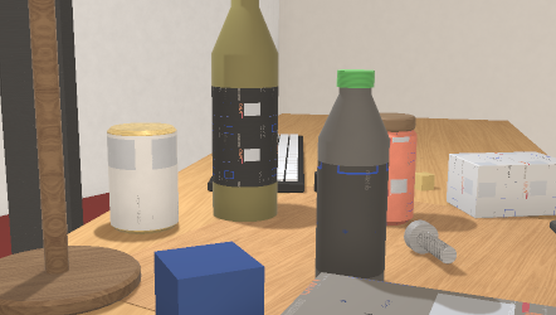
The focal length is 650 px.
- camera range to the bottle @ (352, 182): 503 millimeters
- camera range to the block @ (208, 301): 407 millimeters
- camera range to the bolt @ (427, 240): 605 millimeters
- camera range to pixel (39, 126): 504 millimeters
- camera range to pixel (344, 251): 514 millimeters
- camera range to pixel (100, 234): 680 millimeters
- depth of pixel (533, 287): 543 millimeters
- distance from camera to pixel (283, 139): 1221 millimeters
